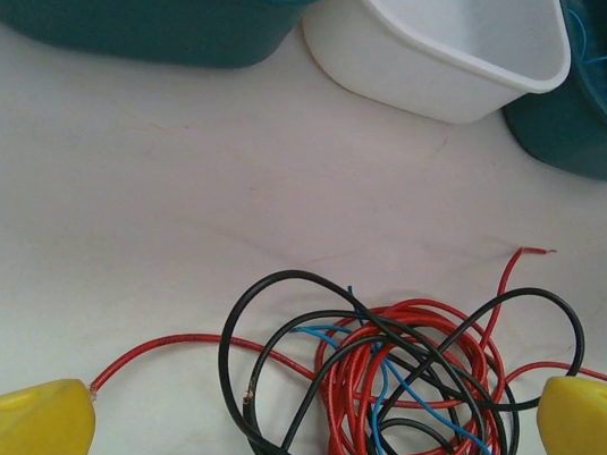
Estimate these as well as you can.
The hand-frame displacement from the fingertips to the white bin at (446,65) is 7 centimetres right, 5 centimetres up and 17 centimetres forward.
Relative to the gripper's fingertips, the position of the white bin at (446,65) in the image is higher.
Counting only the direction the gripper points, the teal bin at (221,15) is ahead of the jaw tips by 13 centimetres.
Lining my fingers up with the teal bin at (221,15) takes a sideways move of 4 centimetres left.
